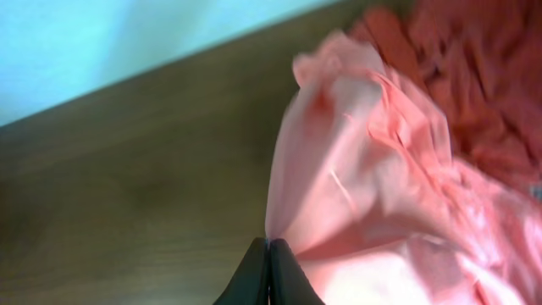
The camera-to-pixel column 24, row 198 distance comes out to 65 centimeters.
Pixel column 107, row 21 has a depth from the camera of 47 centimeters.
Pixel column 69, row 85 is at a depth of 62 centimeters.
